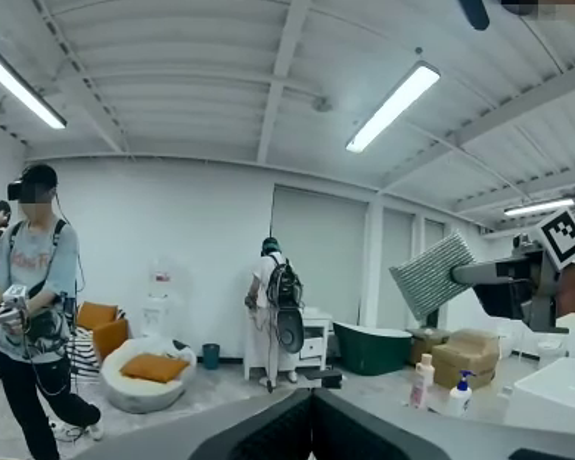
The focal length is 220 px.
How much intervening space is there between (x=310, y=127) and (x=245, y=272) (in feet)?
6.324

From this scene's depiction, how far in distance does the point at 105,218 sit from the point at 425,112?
3934 mm

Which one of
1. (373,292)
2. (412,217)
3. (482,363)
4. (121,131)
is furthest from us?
(412,217)

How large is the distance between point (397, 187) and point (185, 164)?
320.3cm

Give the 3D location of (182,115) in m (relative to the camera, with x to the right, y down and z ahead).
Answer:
(-1.181, -1.322, 2.379)

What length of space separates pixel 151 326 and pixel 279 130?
267.5cm

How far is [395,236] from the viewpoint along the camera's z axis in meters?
3.566

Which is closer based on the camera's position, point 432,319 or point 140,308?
point 140,308

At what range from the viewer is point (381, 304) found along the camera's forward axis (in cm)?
323.7

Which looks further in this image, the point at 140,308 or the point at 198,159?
the point at 198,159

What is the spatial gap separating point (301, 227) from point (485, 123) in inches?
101.01

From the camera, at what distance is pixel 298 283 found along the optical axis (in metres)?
2.250

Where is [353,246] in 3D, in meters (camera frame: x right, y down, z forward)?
(1.027, 0.248, 3.396)

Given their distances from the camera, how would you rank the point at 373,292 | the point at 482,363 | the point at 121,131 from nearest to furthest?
the point at 482,363 → the point at 121,131 → the point at 373,292

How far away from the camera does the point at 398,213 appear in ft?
12.089

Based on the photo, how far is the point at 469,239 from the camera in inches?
151.21

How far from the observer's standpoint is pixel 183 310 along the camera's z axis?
2.571 metres

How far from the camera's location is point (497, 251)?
12.476 ft

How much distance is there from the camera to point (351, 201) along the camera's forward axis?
356.8 cm

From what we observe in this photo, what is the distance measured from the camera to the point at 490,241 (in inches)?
158.82

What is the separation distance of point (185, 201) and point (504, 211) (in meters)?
4.979

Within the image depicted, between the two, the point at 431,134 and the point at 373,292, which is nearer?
the point at 431,134

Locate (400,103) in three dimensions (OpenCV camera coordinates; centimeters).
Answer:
(82.8, -100.1, 153.3)
